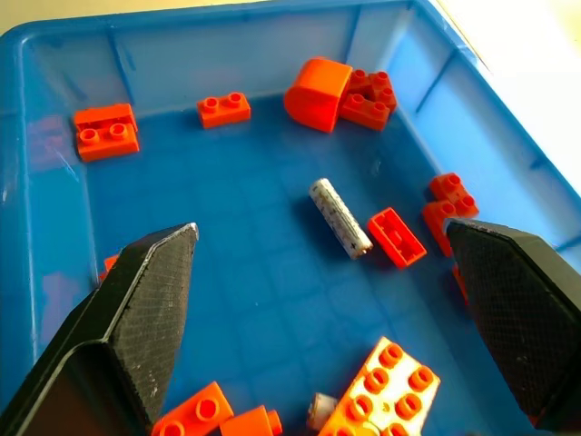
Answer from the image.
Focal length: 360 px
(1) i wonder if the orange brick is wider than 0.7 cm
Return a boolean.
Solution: true
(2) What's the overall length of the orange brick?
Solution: 3.0 cm end to end.
